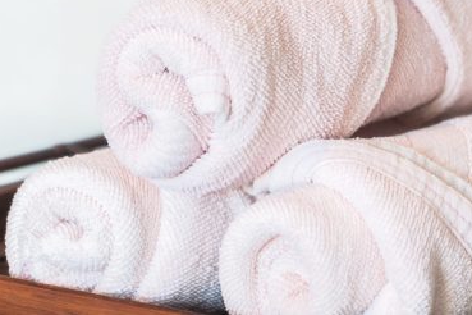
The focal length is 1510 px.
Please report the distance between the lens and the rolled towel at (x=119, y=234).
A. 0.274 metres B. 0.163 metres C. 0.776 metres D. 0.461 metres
C.
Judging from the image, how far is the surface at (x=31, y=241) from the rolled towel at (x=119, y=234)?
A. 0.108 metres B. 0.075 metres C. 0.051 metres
C.
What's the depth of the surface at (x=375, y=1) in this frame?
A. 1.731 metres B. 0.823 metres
B.
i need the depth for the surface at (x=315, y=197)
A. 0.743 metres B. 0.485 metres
A.
